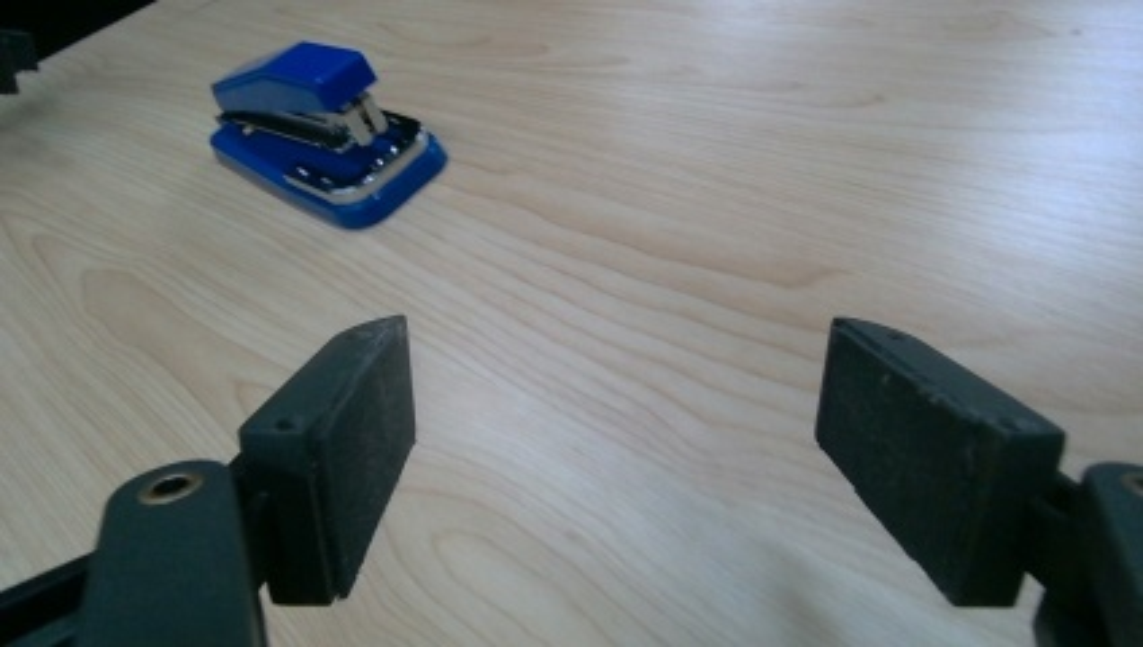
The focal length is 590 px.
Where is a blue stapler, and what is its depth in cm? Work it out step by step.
Position in the image: (335, 155)
Edge pixels: (250, 62), (387, 215)
Size in the image = sqrt((387 - 250)^2 + (215 - 62)^2) = 205 px
Physical size ≈ 8.5 cm
Distance from the camera = focal length * physical size / size in the image = 590 * 8.5 / 205 = 24.5 cm
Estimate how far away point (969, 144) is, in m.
0.20
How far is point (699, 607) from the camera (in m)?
0.13
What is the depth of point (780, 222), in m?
0.19
